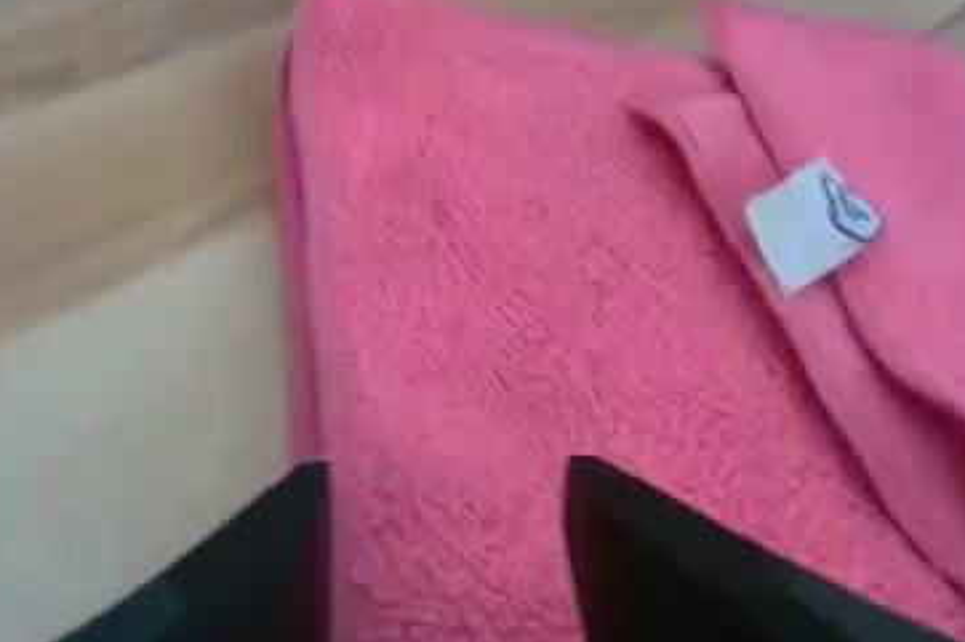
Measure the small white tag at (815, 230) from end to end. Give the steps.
Physical size ≈ 2.2 cm
Edges: (784, 179), (838, 268)
Apparent size = √((838 − 784)² + (268 − 179)²) = 104 px
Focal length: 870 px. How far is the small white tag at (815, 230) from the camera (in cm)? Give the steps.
Depth = focal length × physical size / apparent size = 870 × 2.2 / 104 = 18.4 cm
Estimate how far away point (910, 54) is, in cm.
23.8
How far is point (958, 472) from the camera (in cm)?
16.0
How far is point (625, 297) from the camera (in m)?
0.170
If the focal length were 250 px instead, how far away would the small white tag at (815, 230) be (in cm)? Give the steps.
Depth = focal length × physical size / apparent size = 250 × 2.2 / 104 = 5.3 cm
